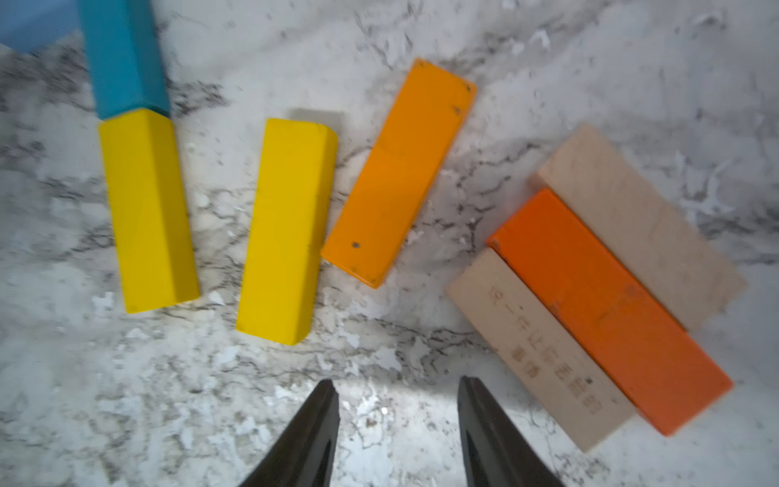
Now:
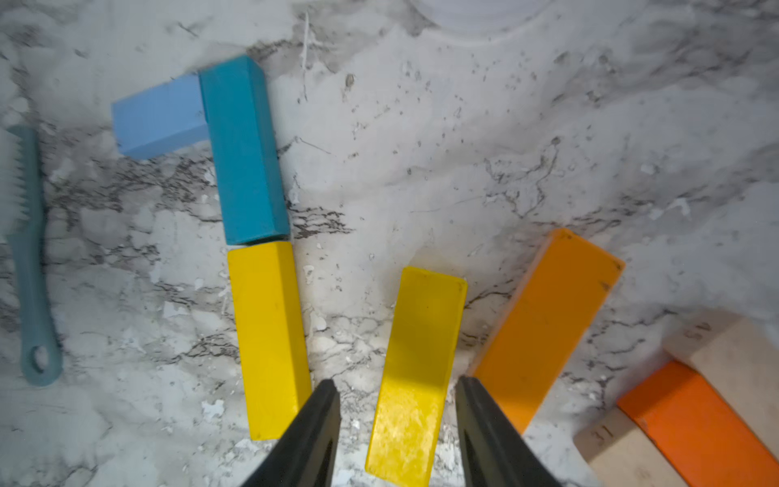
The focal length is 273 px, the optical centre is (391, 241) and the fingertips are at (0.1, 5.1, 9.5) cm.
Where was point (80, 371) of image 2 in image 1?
out of view
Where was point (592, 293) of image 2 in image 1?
[446, 120]
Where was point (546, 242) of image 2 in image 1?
[405, 77]
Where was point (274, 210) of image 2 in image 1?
[143, 76]
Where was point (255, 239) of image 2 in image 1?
[124, 109]
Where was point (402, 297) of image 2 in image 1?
[265, 145]
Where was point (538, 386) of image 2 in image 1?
[397, 219]
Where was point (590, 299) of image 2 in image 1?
[445, 126]
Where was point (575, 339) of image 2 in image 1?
[433, 167]
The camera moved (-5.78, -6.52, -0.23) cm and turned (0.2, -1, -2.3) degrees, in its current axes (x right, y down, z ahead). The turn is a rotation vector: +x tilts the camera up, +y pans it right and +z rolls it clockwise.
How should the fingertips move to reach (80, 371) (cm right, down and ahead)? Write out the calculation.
In image 1: out of view, so can't triangulate
Estimated depth ≈ 17.7 cm
Right of the camera ≈ -20.2 cm
Down from the camera ≈ 7.9 cm
From the fingertips = (right, down, depth) − fingertips = (-20.2, 7.9, 17.7) − (0.1, 5.1, 9.5) = (-20.3, 2.8, 8.2) cm
Is that point where the fingertips would close? no
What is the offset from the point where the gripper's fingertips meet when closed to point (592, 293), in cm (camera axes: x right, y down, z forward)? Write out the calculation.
In image 1: (446, 120)
Lens distortion: small
With the camera's turn undone = (446, 120) rotated by (-0.2, 1, 2.3) degrees = (456, 123)
Disparity in y = 123 − 293 = -170 px
Pixels from centre = 123 − 241 = -118 px
Depth = (focal length × move down − pixels from centre × move ahead) ÷ disparity = (273 × (-6.52) − (-118) × (-0.23)) ÷ (-170) = (-1779.96 − 27.14) ÷ (-170) = -1807.1 ÷ (-170) = 10.6 cm
Right of the camera = (x − centre x) × depth ÷ focal length = (592 − 391) × 10.6 ÷ 273 = 7.8 cm
Down from the camera = (y − centre y) × depth ÷ focal length = (293 − 241) × 10.6 ÷ 273 = 2.0 cm
From the fingertips = (right, down, depth) − fingertips = (7.8, 2.0, 10.6) − (0.1, 5.1, 9.5) = (7.7, -3.1, 1.1) cm
Is that point where the fingertips would close? no
